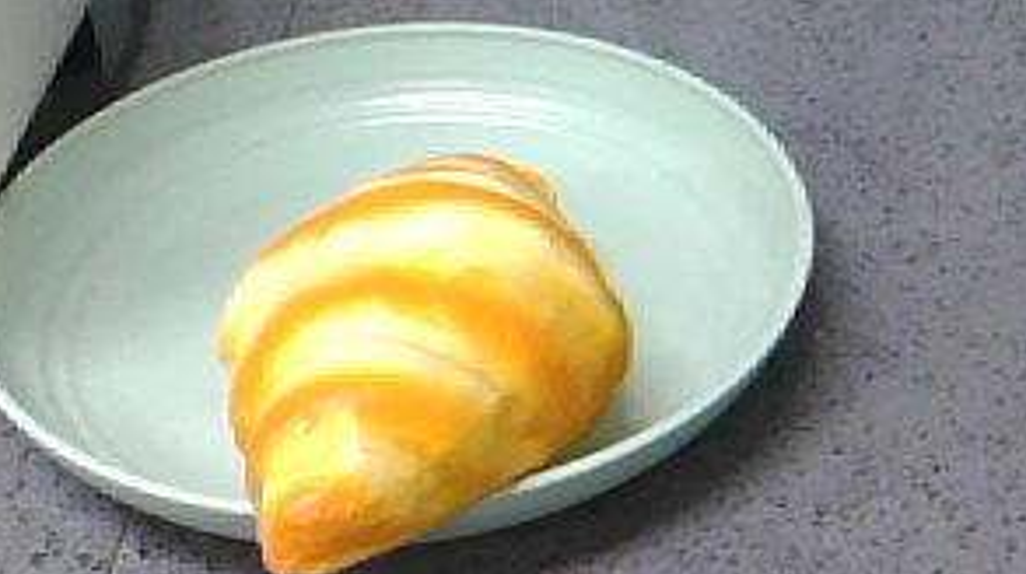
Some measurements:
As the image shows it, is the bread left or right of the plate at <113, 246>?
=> right
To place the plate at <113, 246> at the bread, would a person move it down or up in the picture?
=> down
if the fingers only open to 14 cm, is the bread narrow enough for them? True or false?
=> True.
